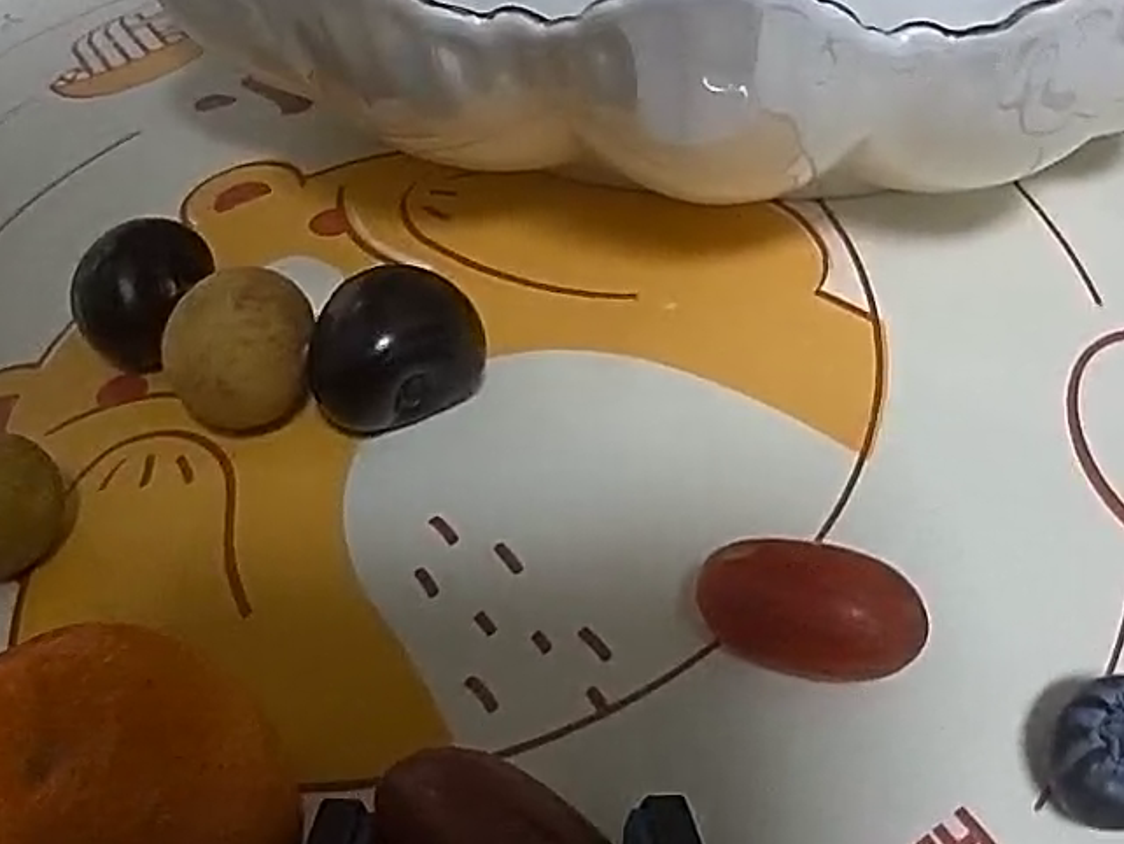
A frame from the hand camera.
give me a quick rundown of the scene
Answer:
Several small round and oval fruits in black, tan, red and blue are scattered on a pale surface printed with a yellow cartoon animal. A shiny white dish with a wavy rim sits at the top, and part of an orange fruit shows at the lower left. Two dark gripper tips are at the bottom edge, with a dark reddish oval item between them.
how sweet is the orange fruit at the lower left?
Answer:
Can't tell from a photo.
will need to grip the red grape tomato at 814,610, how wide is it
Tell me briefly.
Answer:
0.7 inches
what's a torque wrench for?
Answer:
It tightens a bolt or nut to a set torque.
